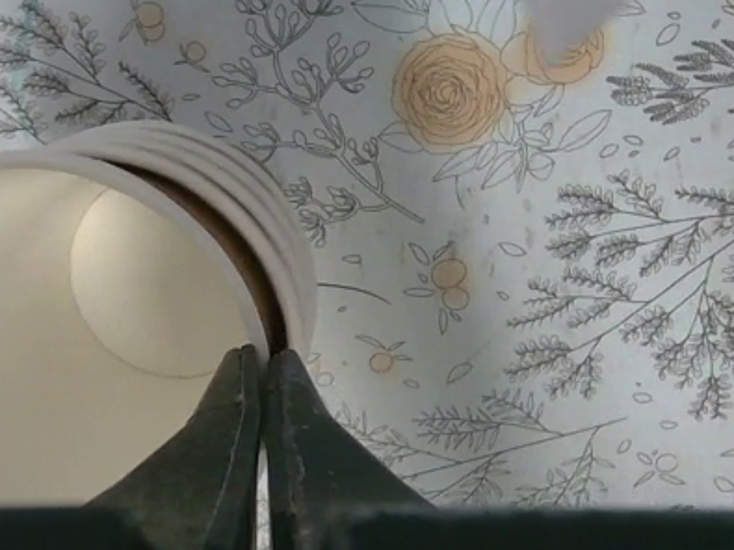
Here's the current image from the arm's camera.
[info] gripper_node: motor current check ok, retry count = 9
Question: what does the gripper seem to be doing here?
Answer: handling a stack of cups

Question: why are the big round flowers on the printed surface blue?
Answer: they aren't blue, they're orange.

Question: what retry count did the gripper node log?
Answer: 9 retries

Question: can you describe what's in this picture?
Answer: a dark two-fingered gripper is at the rim of some pale, nested cups, over a light surface printed with orange flowers and leafy sprigs.

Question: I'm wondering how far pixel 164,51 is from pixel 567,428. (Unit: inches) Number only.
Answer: 8.1

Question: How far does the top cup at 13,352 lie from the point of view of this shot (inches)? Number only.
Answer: 7.3

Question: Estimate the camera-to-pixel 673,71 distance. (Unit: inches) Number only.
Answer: 11.2

